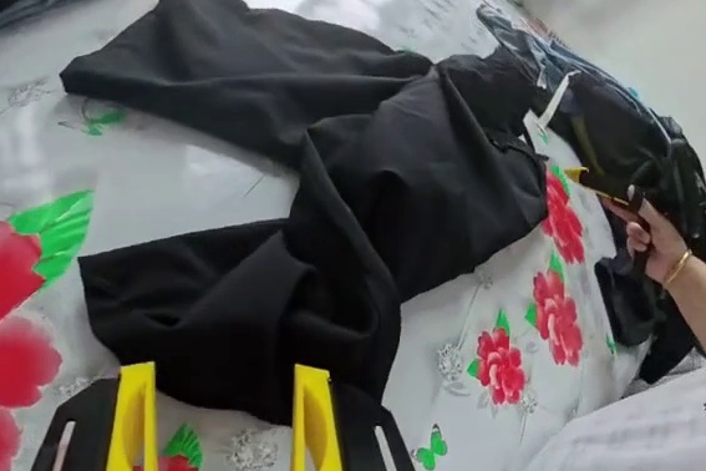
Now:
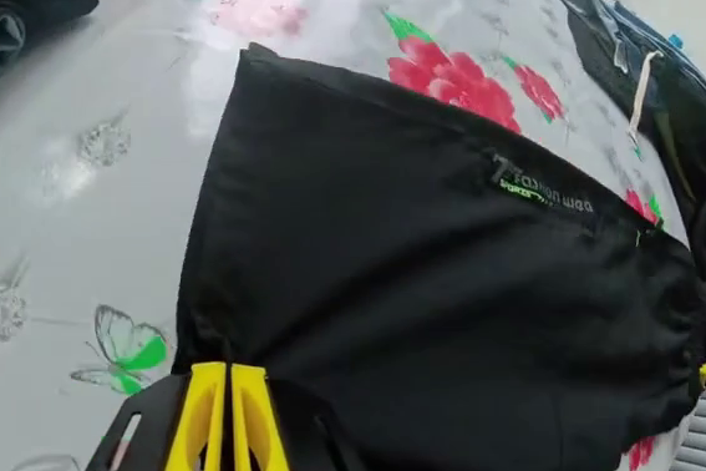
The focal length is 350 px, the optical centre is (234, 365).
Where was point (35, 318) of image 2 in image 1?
[45, 99]
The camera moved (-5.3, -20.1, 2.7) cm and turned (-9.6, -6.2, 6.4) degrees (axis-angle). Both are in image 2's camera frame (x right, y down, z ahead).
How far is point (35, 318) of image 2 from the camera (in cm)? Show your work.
In image 1: (45, 99)
Lens distortion: too large to triangulate
Depth by eye ≈ 15.8 cm
